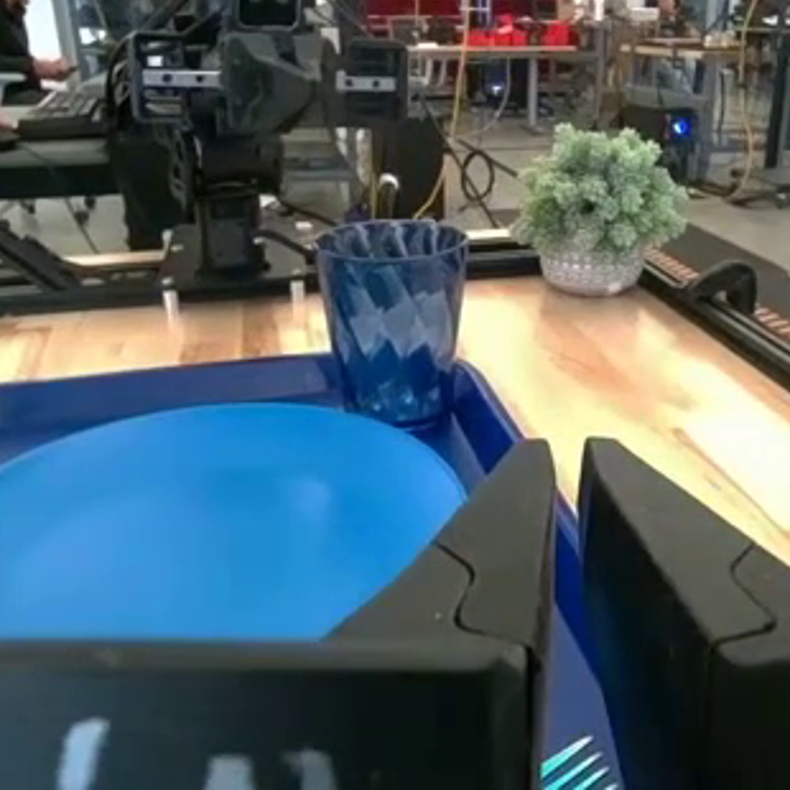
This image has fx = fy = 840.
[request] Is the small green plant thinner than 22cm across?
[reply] Yep.
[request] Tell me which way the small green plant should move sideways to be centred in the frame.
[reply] Left.
